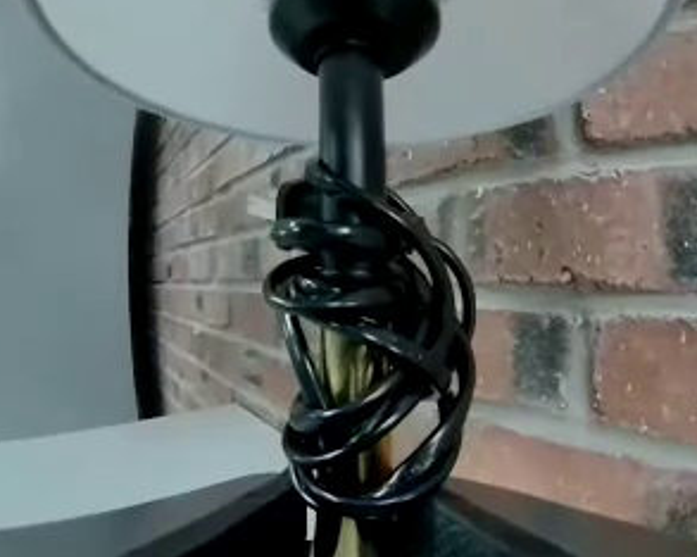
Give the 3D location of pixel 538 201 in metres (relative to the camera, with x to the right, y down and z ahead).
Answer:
(0.086, -0.036, 0.150)

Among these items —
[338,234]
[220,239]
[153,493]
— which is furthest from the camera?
[220,239]

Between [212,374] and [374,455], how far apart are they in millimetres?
439

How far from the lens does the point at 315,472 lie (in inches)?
3.39

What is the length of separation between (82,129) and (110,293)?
32.6 cm

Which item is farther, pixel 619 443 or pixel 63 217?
pixel 63 217

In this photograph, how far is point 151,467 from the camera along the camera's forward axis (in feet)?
0.807

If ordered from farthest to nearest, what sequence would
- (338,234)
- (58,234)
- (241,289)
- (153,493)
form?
(58,234) > (241,289) > (153,493) > (338,234)

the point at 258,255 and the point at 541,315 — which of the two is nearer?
the point at 541,315

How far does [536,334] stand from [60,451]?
378 mm

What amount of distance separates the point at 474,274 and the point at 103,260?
0.694 metres

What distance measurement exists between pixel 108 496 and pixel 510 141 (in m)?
0.332

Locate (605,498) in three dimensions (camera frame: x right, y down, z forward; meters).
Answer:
(0.112, 0.095, 0.121)

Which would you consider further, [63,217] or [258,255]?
[63,217]

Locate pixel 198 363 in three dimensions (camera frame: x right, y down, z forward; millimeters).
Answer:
(-230, 129, 519)

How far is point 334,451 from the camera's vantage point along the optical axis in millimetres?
86

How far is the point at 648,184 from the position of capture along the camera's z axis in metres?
0.115

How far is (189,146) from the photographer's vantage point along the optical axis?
559 mm

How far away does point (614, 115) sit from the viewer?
0.123 m

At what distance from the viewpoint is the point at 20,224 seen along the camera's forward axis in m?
0.513

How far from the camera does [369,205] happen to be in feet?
0.295

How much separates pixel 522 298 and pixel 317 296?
11.0 centimetres

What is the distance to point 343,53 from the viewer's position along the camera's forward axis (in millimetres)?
91
